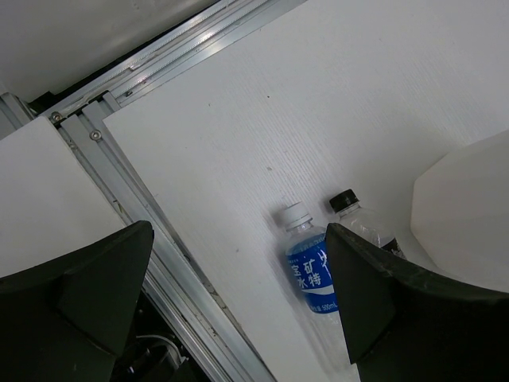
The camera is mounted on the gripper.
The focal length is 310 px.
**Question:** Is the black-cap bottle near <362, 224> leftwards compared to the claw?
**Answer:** No

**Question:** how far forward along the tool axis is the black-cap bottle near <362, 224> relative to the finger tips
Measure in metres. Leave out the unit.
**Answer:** 0.109

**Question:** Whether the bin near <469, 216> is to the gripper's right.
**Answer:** Yes

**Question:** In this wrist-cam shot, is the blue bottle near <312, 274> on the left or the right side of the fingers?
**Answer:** right

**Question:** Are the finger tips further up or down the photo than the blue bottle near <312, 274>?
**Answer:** Up

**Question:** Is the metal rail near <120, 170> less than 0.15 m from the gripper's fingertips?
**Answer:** No

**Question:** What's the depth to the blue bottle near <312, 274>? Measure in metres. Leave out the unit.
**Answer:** 0.315

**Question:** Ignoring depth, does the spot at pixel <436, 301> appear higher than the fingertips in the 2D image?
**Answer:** No

